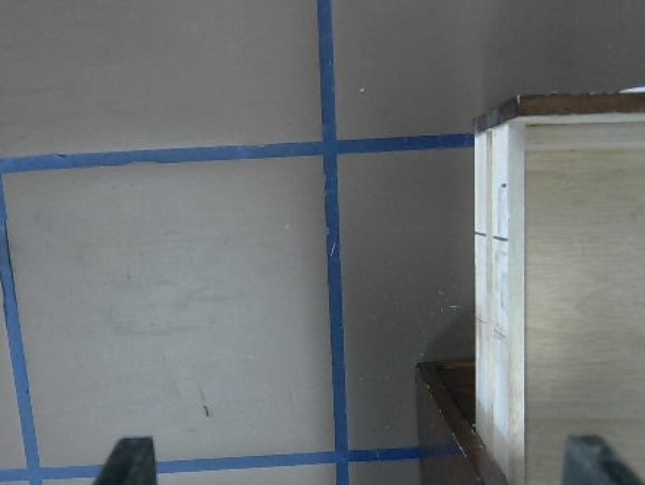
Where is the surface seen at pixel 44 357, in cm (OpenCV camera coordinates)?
(-20.5, 8.5, 49.6)

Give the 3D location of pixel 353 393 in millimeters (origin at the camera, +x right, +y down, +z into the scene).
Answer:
(23, 114, 509)

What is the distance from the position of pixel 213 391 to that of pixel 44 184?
7.56 inches

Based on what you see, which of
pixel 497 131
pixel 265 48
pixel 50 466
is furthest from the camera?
pixel 50 466

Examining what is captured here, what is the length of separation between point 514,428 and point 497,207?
0.113 metres

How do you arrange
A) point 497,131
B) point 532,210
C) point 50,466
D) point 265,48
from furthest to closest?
point 50,466
point 265,48
point 532,210
point 497,131

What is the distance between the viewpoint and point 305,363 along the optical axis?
1.654 feet

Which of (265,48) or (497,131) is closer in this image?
(497,131)

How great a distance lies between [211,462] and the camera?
512 millimetres

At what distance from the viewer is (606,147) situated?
1.205 ft

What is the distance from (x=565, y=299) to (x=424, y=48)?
201mm

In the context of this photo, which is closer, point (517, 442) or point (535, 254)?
point (517, 442)

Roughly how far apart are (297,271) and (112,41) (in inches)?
7.98

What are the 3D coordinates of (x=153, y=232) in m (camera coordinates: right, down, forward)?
(-0.121, -0.007, 0.486)

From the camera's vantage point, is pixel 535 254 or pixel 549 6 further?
pixel 549 6

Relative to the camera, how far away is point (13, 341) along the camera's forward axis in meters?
0.493

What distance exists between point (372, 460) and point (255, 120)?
10.62 inches

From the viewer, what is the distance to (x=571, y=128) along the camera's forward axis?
1.115ft

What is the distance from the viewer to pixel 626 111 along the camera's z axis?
0.305 m

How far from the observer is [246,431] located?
510mm

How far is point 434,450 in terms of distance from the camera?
451 millimetres

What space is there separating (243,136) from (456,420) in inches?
9.36

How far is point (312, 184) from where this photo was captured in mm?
486
